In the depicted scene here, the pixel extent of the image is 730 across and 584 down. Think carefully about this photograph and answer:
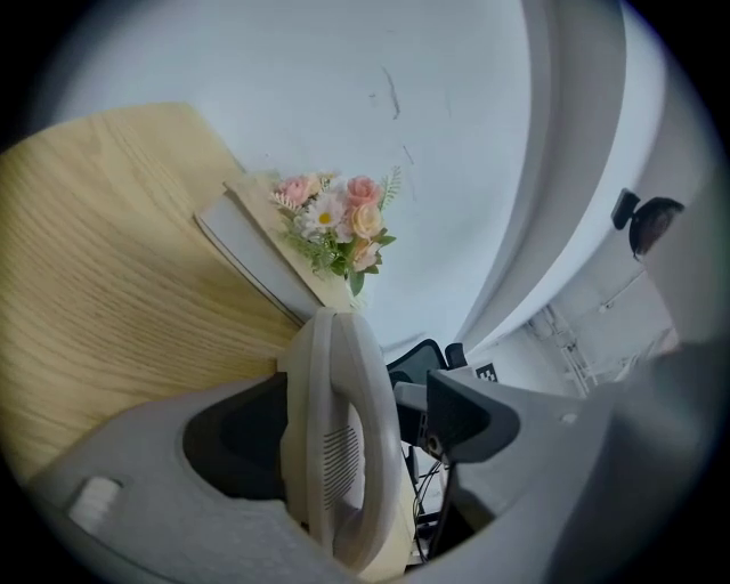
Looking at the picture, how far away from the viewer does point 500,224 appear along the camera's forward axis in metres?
0.471

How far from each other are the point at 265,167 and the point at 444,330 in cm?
135.3

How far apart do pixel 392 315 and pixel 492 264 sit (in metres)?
0.503

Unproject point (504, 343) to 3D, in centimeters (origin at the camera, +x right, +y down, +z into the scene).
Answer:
(252.4, 99.2, 251.1)

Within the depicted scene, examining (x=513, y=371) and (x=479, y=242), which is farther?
(x=513, y=371)

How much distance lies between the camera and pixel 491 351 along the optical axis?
2546 mm

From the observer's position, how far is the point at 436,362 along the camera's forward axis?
3.408ft

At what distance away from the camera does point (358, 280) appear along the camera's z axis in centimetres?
24.0

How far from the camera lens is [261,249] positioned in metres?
0.135

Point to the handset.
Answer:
(379,428)

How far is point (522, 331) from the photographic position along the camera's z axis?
8.072ft

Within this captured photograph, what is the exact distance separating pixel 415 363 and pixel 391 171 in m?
1.052

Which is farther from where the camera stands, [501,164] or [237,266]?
[501,164]

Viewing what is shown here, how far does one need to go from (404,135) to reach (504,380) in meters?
3.566

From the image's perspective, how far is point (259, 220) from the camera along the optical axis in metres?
0.119

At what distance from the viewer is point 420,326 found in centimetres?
96.3

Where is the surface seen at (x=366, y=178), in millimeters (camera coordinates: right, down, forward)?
(3, -132, 185)

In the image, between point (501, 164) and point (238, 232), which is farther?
point (501, 164)
